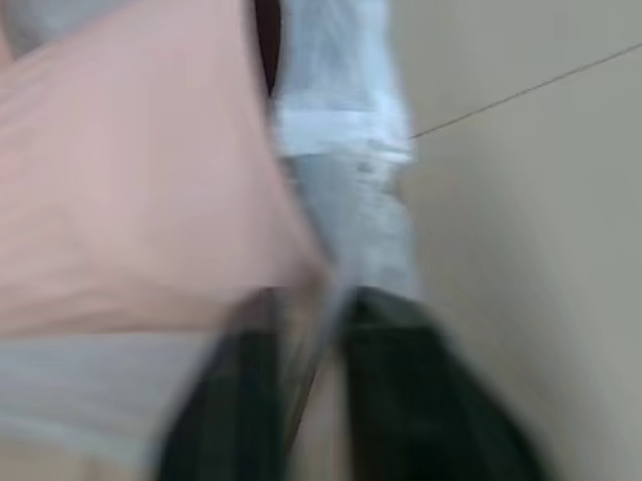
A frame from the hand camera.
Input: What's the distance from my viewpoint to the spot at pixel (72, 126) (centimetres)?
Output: 10.6
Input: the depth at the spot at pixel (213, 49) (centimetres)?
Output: 9.8
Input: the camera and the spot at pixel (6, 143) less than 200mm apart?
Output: yes
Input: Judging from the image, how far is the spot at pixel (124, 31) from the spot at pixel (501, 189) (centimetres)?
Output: 8.5
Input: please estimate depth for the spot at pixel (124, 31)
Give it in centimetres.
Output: 11.0
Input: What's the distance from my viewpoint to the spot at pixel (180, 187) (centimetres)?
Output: 9.9
